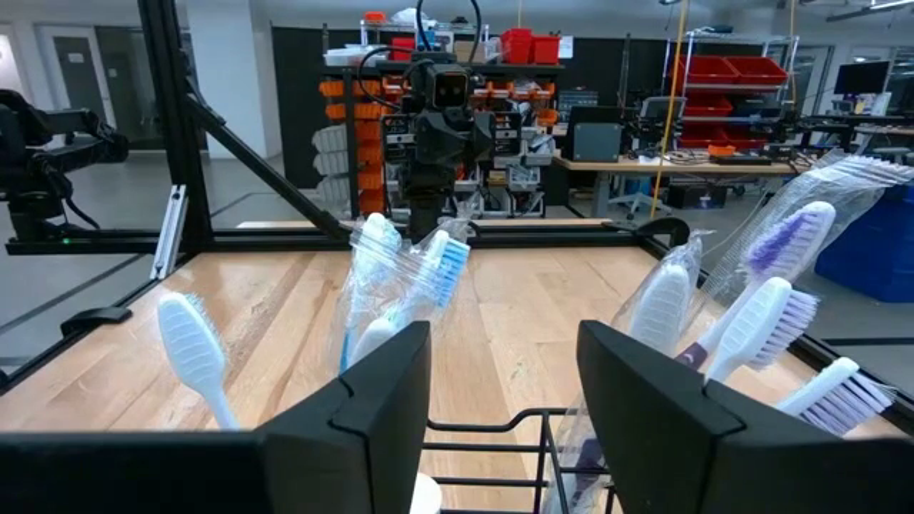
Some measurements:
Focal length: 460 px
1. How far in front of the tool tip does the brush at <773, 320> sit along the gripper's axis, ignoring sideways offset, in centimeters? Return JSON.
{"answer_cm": 3.2}
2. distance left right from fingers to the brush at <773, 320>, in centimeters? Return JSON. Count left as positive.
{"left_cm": -8.8}
